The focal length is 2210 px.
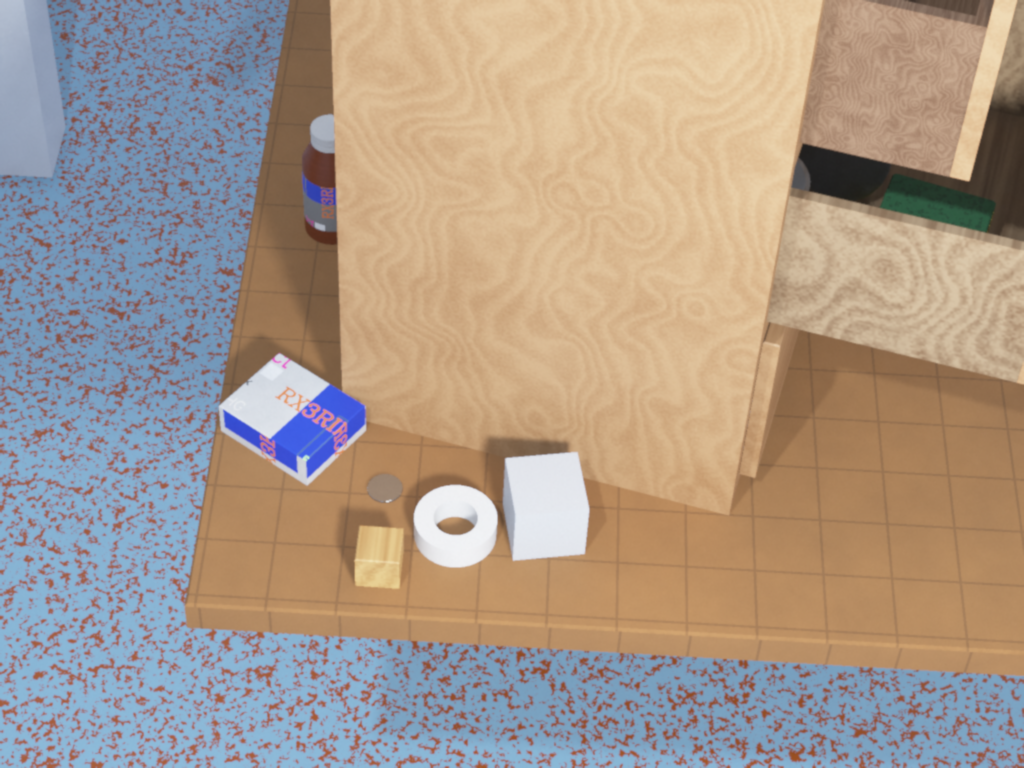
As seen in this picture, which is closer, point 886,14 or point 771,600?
point 886,14

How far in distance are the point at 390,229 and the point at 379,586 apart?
254mm

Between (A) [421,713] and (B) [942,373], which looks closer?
(B) [942,373]

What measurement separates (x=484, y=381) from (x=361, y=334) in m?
0.095

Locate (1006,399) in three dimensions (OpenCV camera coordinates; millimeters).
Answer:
(380, 12, 1699)

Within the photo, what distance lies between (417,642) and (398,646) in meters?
0.022

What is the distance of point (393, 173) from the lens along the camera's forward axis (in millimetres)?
1460

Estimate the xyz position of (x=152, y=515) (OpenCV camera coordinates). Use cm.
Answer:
(-43.1, 15.8, 265.2)

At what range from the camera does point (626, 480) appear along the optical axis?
1.620 meters

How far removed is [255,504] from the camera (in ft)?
5.263

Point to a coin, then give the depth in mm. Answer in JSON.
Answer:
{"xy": [384, 488], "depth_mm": 1616}

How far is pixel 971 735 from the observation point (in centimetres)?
249.1

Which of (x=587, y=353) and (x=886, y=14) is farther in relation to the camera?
(x=587, y=353)

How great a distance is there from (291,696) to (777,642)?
105.3cm

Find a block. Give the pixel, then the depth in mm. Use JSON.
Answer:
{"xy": [379, 557], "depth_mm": 1538}

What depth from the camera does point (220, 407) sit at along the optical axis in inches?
64.02

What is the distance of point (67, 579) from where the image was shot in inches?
101.78

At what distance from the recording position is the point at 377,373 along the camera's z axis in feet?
5.300

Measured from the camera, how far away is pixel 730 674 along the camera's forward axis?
8.309 ft
